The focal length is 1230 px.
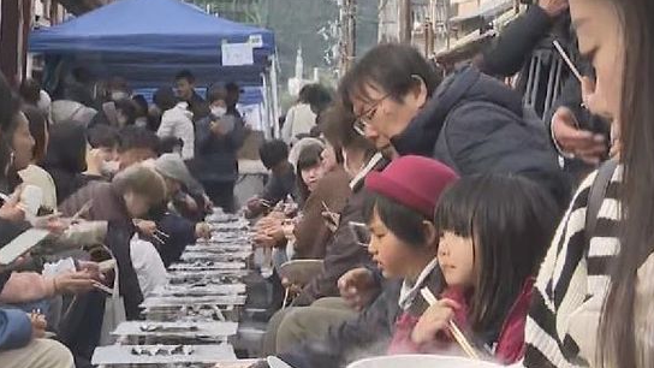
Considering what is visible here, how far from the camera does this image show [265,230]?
965 centimetres

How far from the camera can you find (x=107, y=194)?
806 cm

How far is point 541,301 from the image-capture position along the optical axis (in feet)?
8.12

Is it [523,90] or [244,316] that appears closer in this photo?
[523,90]

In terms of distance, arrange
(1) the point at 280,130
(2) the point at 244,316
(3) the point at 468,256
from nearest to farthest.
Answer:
(3) the point at 468,256
(2) the point at 244,316
(1) the point at 280,130

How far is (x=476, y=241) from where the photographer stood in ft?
11.7

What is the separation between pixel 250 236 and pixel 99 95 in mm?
6215

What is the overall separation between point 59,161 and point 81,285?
385cm

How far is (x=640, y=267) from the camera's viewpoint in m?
1.44

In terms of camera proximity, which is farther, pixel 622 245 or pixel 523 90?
pixel 523 90

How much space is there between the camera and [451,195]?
145 inches

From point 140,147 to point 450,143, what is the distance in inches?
268

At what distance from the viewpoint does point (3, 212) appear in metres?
6.11

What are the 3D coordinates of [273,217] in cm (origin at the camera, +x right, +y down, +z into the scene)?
(-46, 28, 1044)

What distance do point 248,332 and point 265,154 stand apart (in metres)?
6.45

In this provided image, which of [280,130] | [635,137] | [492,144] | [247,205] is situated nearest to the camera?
[635,137]

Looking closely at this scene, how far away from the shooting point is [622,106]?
1.47m

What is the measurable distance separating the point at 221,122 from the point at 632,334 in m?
13.1

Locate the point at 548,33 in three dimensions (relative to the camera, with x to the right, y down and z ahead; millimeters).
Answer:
(810, -553, 4604)

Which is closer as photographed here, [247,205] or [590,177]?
[590,177]

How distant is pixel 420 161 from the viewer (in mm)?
4393

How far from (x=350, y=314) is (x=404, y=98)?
108cm

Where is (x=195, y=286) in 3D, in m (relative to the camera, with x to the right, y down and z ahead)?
(-0.82, 0.64, 7.59)
